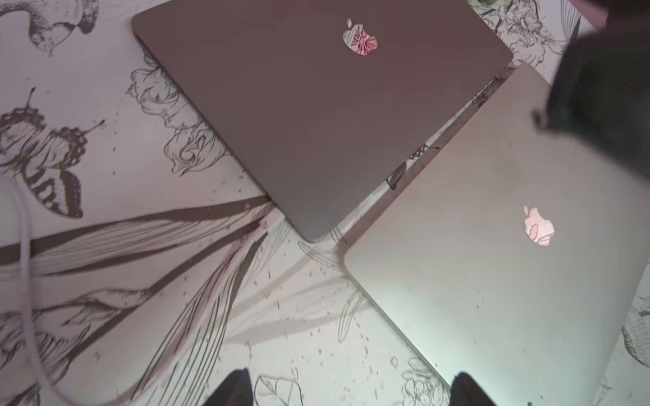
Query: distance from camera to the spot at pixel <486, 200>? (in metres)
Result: 0.273
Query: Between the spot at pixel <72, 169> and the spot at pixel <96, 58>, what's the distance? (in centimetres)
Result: 8.4
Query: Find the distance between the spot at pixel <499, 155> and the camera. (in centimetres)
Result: 29.1
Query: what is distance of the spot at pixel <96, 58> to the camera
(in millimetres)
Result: 258
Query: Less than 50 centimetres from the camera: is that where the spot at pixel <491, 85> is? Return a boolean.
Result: True
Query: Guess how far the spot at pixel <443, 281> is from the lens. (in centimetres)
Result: 24.3
